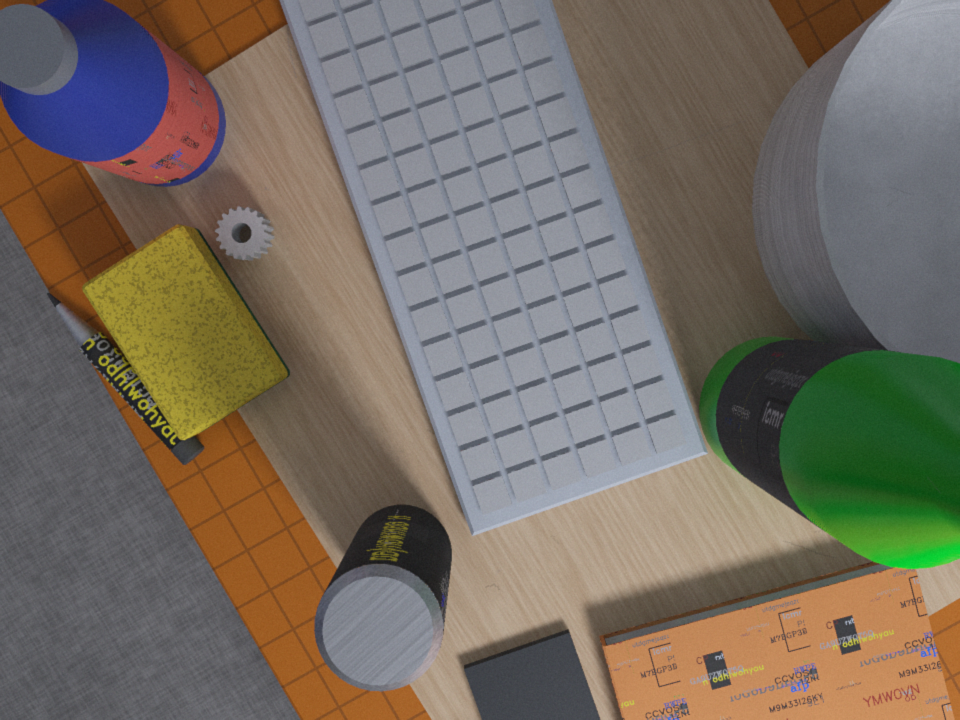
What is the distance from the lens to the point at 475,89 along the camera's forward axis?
1.738 feet

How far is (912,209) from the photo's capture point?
546mm

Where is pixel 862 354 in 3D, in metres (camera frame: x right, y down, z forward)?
(0.144, -0.002, 0.396)

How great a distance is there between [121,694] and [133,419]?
3.158 ft

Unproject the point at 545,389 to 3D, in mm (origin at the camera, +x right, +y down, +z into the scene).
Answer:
(34, 15, 538)

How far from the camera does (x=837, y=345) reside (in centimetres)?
44.6

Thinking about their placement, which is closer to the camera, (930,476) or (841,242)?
(930,476)

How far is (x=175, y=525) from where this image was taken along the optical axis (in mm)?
1369

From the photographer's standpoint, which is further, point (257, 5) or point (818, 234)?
point (257, 5)

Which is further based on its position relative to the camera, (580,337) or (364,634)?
(580,337)

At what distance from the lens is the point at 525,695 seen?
1.832ft

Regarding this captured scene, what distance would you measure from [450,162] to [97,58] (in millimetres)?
184

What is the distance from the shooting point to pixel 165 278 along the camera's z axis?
52.0 cm

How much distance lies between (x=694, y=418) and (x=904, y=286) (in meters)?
0.130

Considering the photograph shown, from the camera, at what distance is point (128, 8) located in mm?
547

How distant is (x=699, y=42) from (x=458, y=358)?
0.206m

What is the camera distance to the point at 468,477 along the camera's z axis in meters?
0.544

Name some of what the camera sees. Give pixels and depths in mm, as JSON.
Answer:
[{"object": "gear", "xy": [233, 231], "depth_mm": 538}, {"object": "sponge", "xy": [186, 330], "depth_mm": 521}]
